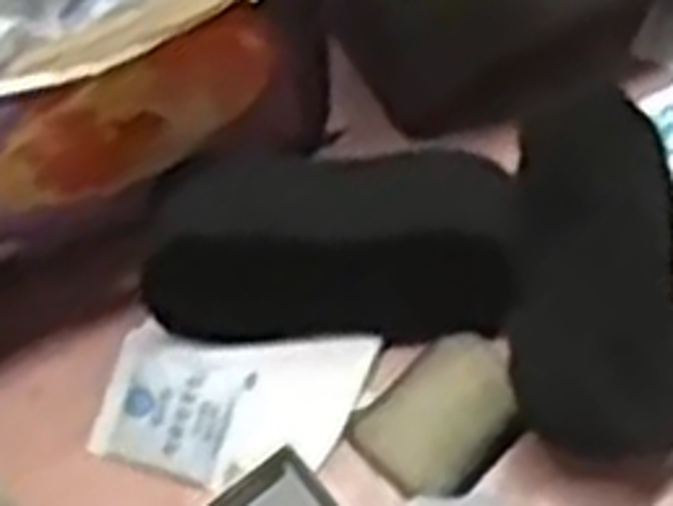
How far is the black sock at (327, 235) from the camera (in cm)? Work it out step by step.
Edge pixels: (145, 252), (515, 252)
True size ~ 12.7 cm
Size in pixels = 515 - 145 = 370 px
Focal length ~ 1820 px
Depth = focal length * true size / size in pixels = 1820 * 12.7 / 370 = 62.5 cm
